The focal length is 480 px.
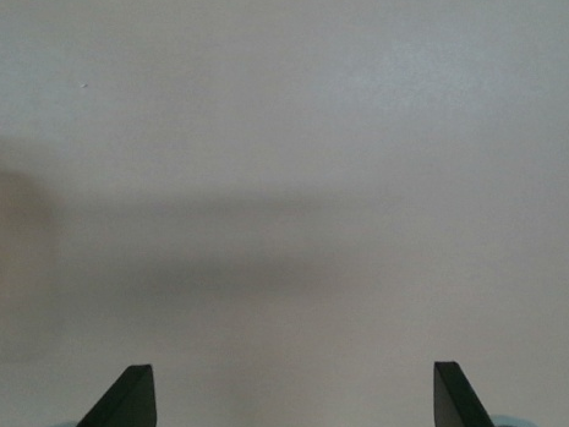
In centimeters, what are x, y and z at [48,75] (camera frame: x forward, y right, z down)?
(58.6, -28.2, -16.6)

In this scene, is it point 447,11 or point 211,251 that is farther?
point 211,251

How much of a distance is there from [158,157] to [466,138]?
0.369 meters

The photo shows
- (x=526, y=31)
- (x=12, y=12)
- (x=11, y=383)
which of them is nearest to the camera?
(x=526, y=31)

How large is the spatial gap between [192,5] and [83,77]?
15.8 cm

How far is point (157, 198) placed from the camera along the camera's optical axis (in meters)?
0.597

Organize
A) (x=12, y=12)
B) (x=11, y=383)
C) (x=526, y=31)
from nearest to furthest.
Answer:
(x=526, y=31)
(x=12, y=12)
(x=11, y=383)

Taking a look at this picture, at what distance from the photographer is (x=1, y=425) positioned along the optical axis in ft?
2.241

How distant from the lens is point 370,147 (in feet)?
1.811

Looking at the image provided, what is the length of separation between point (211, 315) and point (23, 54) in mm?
388

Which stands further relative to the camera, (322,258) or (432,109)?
(322,258)

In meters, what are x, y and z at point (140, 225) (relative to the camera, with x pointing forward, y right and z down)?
(0.606, -0.178, 0.015)

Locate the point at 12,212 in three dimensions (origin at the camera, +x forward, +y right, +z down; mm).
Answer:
(624, -340, -2)

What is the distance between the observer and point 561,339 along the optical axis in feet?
1.853

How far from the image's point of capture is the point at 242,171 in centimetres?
57.7

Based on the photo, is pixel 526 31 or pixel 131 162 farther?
pixel 131 162

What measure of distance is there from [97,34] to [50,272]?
303mm

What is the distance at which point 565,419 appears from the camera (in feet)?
1.911

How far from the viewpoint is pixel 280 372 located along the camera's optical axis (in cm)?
61.9

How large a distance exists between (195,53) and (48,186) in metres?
0.249

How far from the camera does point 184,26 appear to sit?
1.819ft

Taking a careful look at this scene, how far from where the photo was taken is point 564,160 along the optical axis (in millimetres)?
526

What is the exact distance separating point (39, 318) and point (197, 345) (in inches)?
8.28
